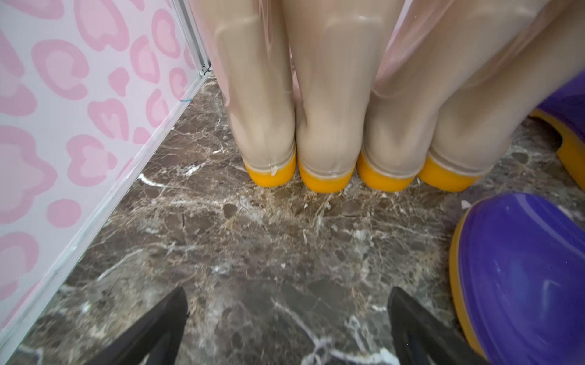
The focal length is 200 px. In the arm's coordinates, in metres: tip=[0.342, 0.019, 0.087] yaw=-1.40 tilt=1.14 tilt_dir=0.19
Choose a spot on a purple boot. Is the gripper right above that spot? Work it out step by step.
Purple boot: pixel (519, 274)
Spot straight below the gripper: (290, 320)
Gap right in the image: about 0.143 m
Gap up in the image: about 0.016 m
Image right, in the arm's axes = (cos(yaw), sin(yaw)) = (cos(-1.40), sin(-1.40)) = (0.170, -0.985)
Image up, in the arm's axes = (-sin(yaw), cos(yaw)) = (0.985, 0.170)
Move = gap right * image right + gap up * image up = 0.143 * (0.170, -0.985) + 0.016 * (0.985, 0.170) = (0.040, -0.138) m
Target = tip + move = (0.342, 0.019) + (0.040, -0.138) = (0.382, -0.119) m
Length of the move = sqrt(0.040^2 + (-0.138)^2) = 0.144 m
Lined up (within 0.02 m)? 0.144 >= 0.02, so no
